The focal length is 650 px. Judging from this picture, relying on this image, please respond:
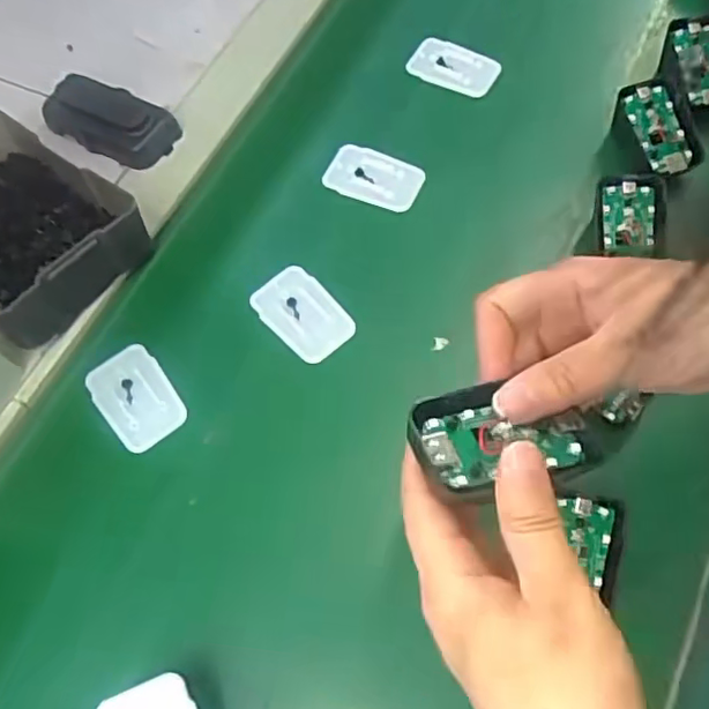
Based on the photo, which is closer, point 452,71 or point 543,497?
point 543,497

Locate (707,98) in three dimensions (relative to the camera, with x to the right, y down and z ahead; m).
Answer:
(0.256, -0.186, 0.474)

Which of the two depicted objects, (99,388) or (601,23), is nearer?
(99,388)

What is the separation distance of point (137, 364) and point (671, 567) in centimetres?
37.7

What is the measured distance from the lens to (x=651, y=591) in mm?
435

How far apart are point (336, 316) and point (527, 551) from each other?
0.25m

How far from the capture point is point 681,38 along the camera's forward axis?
484 millimetres

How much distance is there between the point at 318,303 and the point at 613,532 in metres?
0.23

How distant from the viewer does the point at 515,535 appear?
0.712 feet

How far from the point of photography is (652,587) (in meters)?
0.44

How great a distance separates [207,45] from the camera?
542mm

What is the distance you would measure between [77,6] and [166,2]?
76 millimetres

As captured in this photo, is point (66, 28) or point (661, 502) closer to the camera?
point (661, 502)

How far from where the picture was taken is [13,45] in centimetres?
55.4

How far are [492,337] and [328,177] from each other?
9.90 inches

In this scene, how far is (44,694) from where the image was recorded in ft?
1.40

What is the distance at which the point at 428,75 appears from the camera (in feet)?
1.70

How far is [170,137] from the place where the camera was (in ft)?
1.59

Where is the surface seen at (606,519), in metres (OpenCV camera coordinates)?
(0.131, 0.085, 0.339)

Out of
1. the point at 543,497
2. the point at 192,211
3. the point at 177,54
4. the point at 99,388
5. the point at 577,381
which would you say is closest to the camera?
the point at 543,497

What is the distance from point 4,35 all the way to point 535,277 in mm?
527

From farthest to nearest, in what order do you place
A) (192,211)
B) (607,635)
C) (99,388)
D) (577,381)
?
(192,211) > (99,388) > (577,381) > (607,635)

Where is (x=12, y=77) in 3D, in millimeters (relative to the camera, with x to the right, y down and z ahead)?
(-283, -228, 539)
